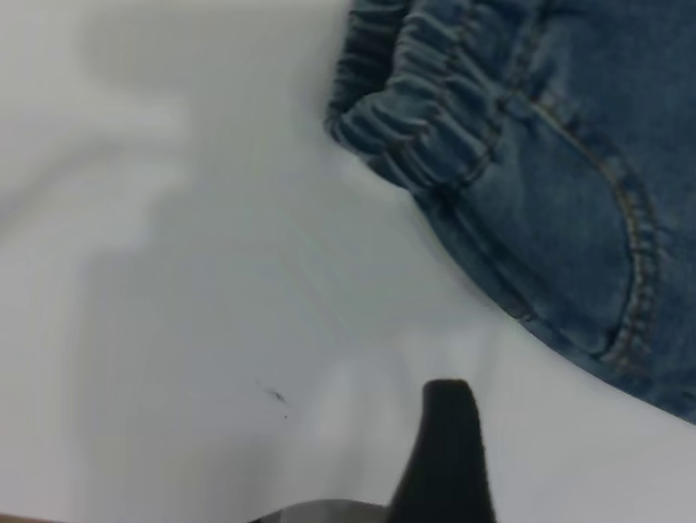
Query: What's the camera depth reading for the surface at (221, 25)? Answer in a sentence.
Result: The camera's distance to the surface at (221, 25) comes out to 26.5 centimetres.
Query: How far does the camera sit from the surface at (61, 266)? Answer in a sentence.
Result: The camera sees the surface at (61, 266) at a depth of 26.5 centimetres.
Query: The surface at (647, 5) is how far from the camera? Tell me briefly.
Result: The surface at (647, 5) sits 25.8 centimetres from the camera.
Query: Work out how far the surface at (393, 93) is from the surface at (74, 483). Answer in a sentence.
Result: The distance of the surface at (393, 93) from the surface at (74, 483) is about 16.4 centimetres.
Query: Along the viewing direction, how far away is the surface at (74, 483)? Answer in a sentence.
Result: The camera's distance to the surface at (74, 483) comes out to 27.2 centimetres.
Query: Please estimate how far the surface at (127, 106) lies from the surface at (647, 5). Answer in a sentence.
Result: From the surface at (127, 106) to the surface at (647, 5) it is 17.0 centimetres.
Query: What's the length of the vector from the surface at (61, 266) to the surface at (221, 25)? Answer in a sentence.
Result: From the surface at (61, 266) to the surface at (221, 25) it is 9.4 centimetres.
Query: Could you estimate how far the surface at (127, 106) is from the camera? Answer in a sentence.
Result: In camera coordinates, the surface at (127, 106) has a depth of 26.3 centimetres.
